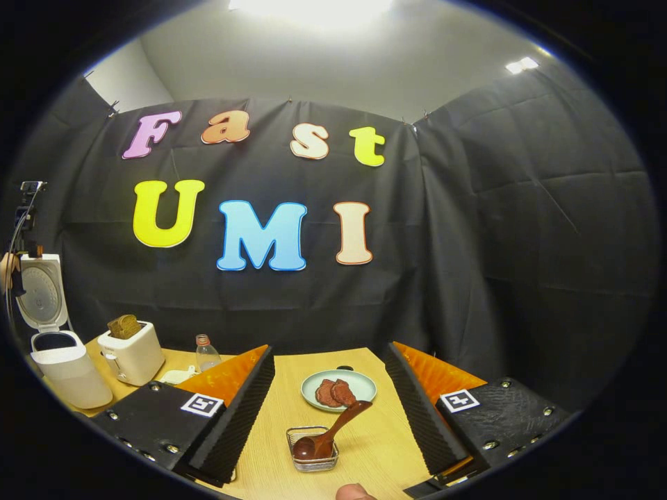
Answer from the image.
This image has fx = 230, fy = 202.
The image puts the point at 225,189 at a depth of 0.779m.
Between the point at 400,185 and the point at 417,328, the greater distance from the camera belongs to the point at 400,185.
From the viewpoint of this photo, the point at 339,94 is 1.103m away.
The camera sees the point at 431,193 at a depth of 0.940m.
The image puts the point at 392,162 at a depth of 1.043m.
